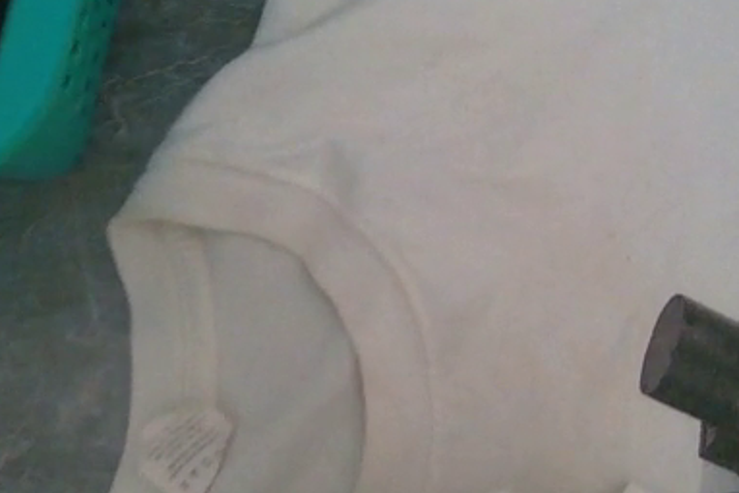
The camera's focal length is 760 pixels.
In camera coordinates, the white label has a depth of 25 centimeters.
The width across the white label works out to 3 centimeters.
